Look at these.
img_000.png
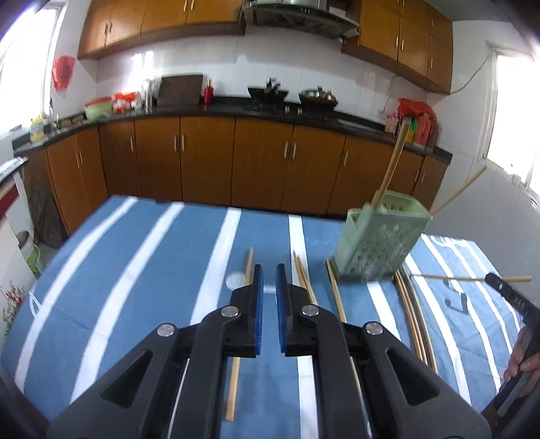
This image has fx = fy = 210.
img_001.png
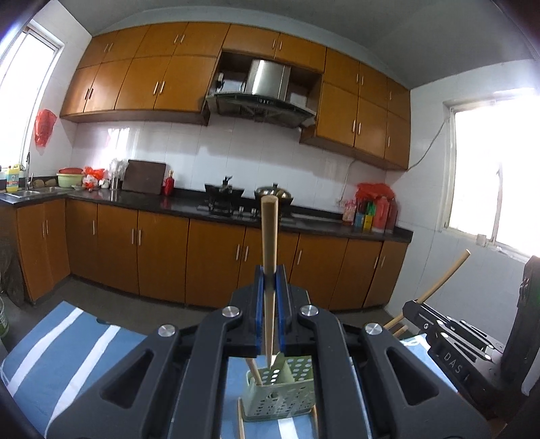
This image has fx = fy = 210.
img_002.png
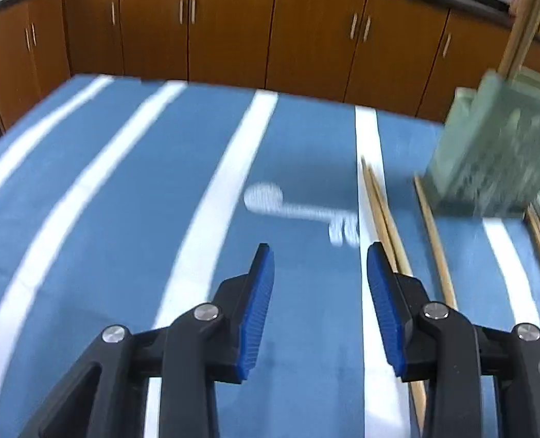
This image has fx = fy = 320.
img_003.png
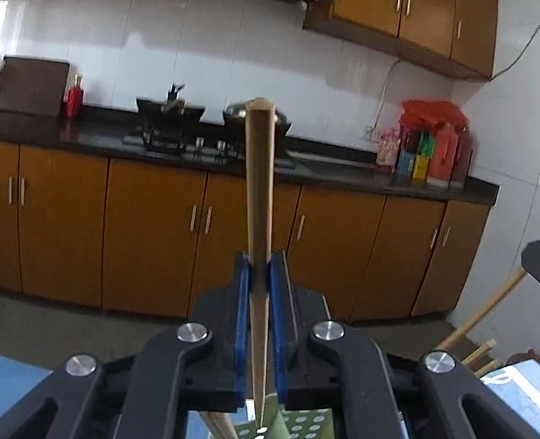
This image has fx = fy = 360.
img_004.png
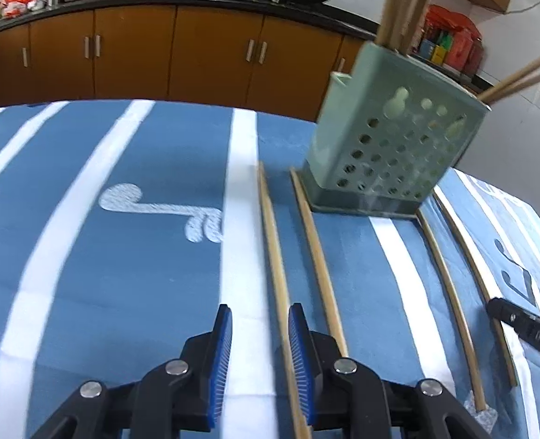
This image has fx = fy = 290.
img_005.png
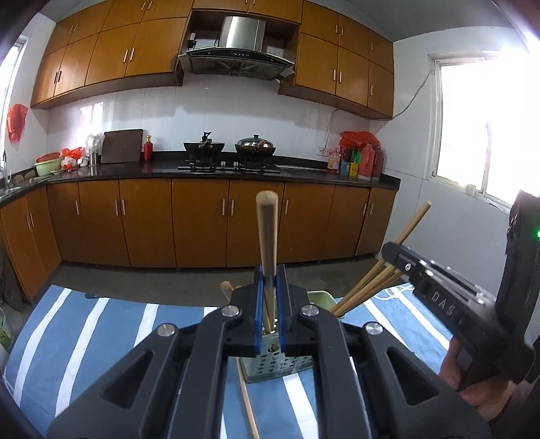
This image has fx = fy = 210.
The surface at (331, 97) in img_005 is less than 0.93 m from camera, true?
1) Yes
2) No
2) No
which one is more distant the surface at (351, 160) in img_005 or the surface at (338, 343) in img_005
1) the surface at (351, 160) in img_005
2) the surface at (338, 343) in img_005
1) the surface at (351, 160) in img_005
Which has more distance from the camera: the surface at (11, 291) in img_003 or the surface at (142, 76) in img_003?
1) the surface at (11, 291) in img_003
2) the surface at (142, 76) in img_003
2) the surface at (142, 76) in img_003
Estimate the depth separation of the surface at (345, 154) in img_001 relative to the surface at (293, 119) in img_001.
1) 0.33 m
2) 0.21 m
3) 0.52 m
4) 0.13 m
1) 0.33 m
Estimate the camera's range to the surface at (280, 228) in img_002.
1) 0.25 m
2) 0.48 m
1) 0.25 m
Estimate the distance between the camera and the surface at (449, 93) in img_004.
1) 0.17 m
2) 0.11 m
1) 0.17 m
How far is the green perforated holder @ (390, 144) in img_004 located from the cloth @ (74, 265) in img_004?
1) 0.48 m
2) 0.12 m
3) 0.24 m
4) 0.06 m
3) 0.24 m
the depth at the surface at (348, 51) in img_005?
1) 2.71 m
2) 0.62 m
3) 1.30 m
3) 1.30 m
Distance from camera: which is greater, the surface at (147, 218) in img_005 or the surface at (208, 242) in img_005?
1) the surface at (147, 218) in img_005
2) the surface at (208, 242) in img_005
2) the surface at (208, 242) in img_005
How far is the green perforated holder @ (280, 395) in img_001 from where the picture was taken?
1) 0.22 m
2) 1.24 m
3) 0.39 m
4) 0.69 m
1) 0.22 m
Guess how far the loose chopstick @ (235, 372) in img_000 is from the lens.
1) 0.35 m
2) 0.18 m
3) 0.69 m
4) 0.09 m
2) 0.18 m
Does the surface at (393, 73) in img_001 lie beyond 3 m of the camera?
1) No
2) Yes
1) No
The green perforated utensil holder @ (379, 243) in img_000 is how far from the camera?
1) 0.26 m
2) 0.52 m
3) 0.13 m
1) 0.26 m
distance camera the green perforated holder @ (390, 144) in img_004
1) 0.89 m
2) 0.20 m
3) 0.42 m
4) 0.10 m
2) 0.20 m
